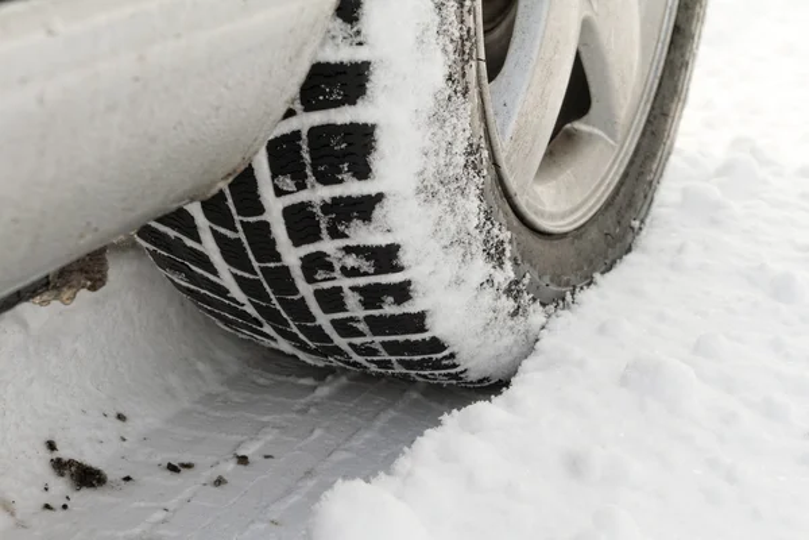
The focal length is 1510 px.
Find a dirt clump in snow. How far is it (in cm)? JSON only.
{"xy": [78, 473], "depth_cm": 96.7}
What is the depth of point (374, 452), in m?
0.993
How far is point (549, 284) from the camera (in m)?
1.050
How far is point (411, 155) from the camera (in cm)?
85.3
